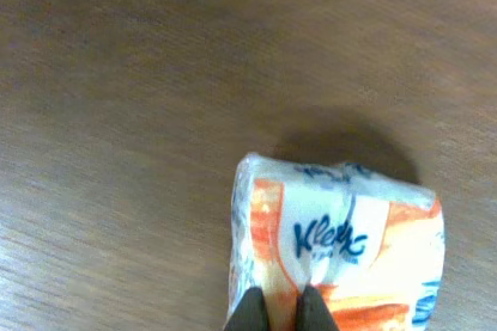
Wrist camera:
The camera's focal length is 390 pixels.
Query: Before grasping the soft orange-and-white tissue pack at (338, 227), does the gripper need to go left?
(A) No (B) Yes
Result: A
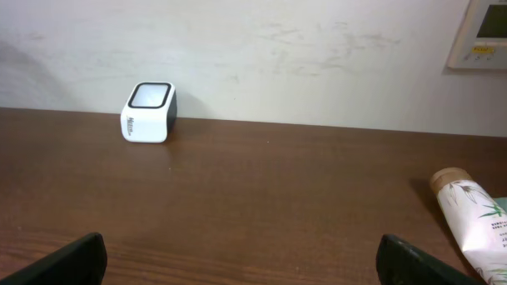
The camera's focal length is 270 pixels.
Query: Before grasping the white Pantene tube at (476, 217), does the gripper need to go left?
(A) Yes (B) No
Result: B
